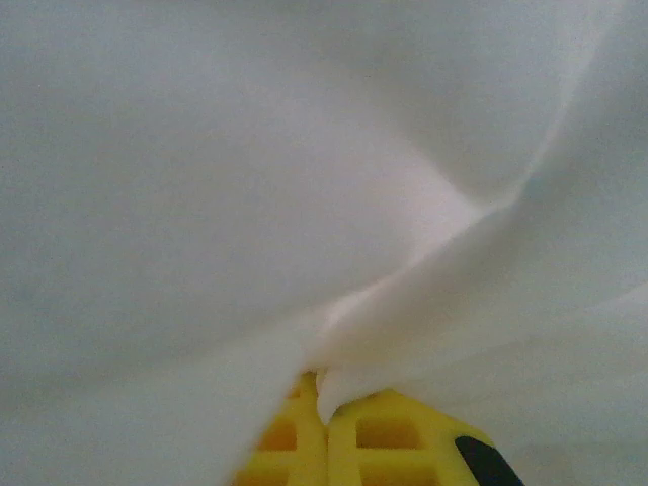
**Question:** Along the viewing direction, how far away is the point at (337, 440)? Reply in plain English.
**Answer:** 6.3 cm or so.

**Question:** For this image, determine the depth of the point at (338, 451). Reply in plain English.
**Answer:** About 6.0 cm.

**Question:** Checking: how far is the point at (285, 418) from my camera right now? Reply in plain English.
**Answer:** It's about 7.1 cm away.

**Question:** is the camera less than 3.6 cm away from the point at (384, 408)
**Answer:** No

**Question:** How far would I have to move to get from the point at (337, 440) to the point at (358, 425) in a straight line? Reply in plain English.
**Answer:** 0.8 cm or so.

**Question:** Estimate the camera's range to the point at (358, 425). Reply in plain English.
**Answer:** Somewhere near 6.9 cm.

